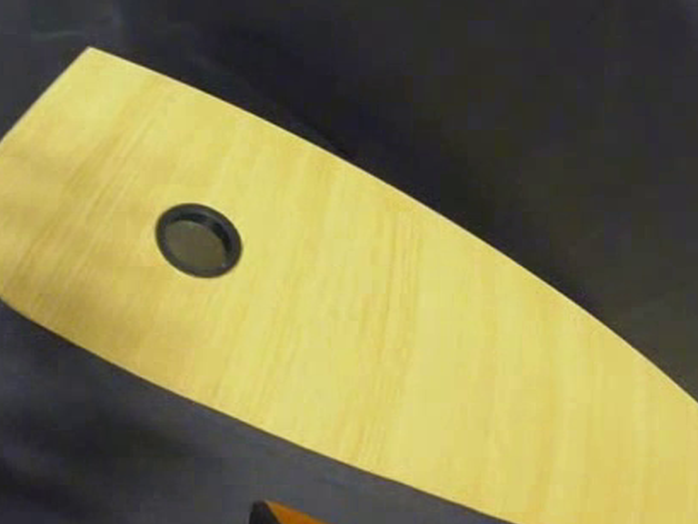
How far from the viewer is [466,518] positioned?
12.82 inches

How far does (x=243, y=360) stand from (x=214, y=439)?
0.183 feet

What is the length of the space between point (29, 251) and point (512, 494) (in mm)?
376

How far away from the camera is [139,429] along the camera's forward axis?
23.9cm

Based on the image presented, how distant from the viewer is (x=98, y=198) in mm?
307

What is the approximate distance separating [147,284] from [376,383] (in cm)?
15.9

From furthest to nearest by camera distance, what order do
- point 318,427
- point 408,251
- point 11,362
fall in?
point 408,251 > point 318,427 > point 11,362

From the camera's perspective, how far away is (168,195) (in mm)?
338

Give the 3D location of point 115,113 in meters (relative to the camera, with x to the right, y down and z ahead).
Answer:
(-0.162, -0.126, 0.358)

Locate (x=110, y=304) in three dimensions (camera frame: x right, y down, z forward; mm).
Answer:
(-127, 26, 271)

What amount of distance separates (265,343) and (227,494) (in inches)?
4.02

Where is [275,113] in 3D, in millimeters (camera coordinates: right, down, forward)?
(-57, -147, 465)

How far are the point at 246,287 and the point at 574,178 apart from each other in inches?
12.13

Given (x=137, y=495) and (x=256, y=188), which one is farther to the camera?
(x=256, y=188)

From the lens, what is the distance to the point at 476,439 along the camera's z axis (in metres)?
0.37

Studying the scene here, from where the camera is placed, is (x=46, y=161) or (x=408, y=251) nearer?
(x=46, y=161)

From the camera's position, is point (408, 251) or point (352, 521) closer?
point (352, 521)

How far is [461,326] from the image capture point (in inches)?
16.56

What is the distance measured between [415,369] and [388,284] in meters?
0.07

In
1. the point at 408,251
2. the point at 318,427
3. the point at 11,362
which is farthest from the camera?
the point at 408,251

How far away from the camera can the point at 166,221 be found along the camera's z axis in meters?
0.32

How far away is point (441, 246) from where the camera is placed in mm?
463

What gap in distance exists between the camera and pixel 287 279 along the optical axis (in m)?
0.35
